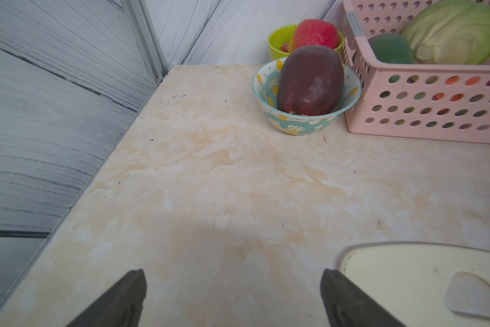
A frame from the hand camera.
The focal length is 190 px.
With respect to the fingers, the patterned bowl at pixel x=301, y=124 is located on the right.
Projected onto the approach axis, the distance from the fingertips to the patterned bowl at pixel x=301, y=124 comes to 13.4 centimetres.
